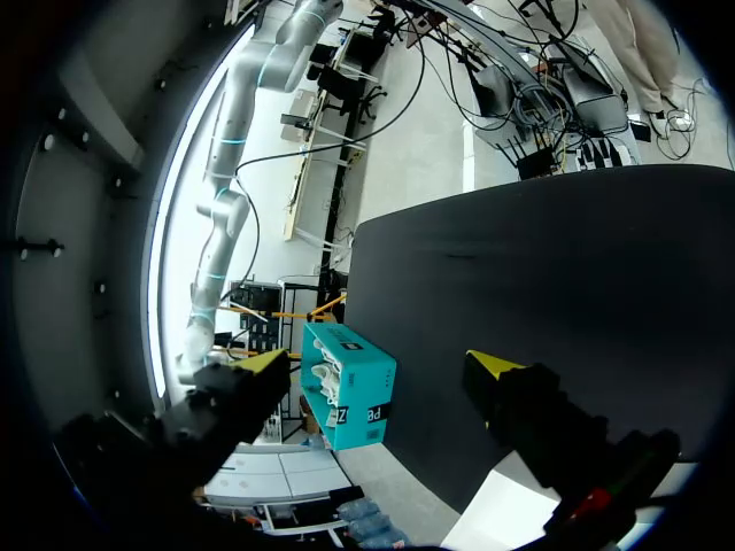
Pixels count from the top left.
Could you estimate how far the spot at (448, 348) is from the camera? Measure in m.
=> Estimated at 0.461 metres.
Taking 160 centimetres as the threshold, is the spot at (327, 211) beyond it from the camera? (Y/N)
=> Y
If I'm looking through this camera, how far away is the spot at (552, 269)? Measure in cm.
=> Approximately 29.1 centimetres.
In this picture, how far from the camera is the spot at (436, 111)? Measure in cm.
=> About 172.7 centimetres.
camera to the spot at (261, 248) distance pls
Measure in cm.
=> That's 301.7 centimetres.
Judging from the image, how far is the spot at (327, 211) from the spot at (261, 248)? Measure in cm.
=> Somewhere around 115.3 centimetres.
